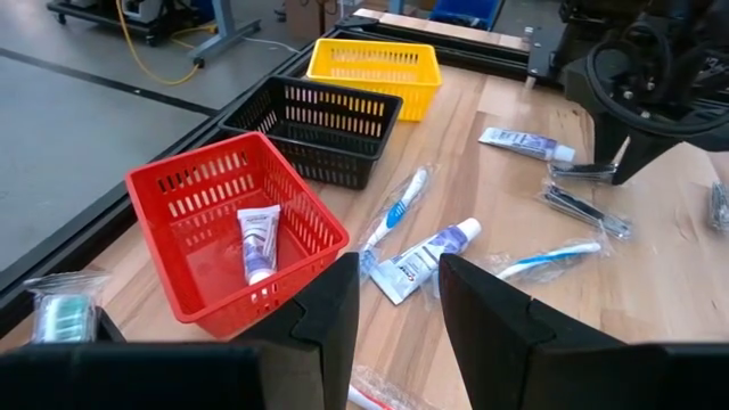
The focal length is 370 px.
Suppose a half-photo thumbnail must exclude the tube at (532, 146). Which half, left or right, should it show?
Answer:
left
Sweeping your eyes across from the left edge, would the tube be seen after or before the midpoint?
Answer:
after
